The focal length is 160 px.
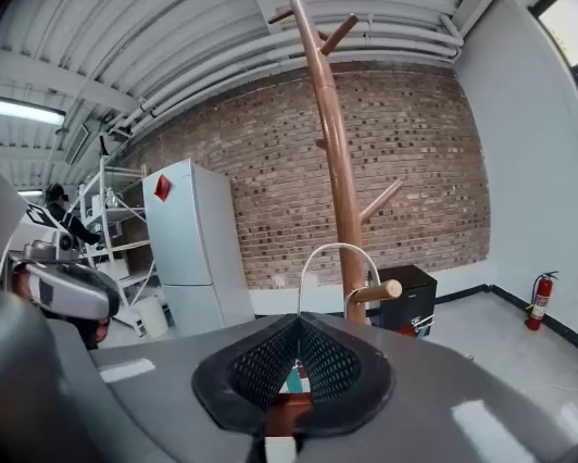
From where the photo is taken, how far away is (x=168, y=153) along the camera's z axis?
1.658 m

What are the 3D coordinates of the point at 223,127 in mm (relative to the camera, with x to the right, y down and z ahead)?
(-684, -1061, 1471)

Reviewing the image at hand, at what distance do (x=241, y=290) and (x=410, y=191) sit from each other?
5.671ft

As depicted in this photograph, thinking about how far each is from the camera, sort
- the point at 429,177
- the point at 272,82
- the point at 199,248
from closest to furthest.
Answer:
the point at 199,248
the point at 429,177
the point at 272,82

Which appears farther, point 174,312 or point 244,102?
point 244,102

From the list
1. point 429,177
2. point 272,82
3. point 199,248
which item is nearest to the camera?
point 199,248

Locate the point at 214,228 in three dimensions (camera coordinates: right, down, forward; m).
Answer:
(-0.546, -0.020, 1.154)

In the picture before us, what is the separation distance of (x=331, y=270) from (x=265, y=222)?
0.741 m

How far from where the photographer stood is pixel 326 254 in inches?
55.30

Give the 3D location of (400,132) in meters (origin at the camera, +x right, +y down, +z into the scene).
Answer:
(0.960, -0.877, 1.123)

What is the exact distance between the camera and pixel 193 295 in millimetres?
1047

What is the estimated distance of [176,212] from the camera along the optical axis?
974 mm

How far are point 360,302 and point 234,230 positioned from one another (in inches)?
55.35

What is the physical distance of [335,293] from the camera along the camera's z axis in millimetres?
1425

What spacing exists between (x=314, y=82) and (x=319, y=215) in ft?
3.978

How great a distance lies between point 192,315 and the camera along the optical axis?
1.086 meters

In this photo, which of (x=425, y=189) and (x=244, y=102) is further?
(x=244, y=102)

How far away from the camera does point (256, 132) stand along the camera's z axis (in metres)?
1.406

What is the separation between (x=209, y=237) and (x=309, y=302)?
1068mm

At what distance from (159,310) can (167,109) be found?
2216 millimetres

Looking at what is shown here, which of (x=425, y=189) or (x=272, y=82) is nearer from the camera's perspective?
(x=425, y=189)

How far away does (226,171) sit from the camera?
1.518 metres

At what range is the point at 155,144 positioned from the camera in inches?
66.86
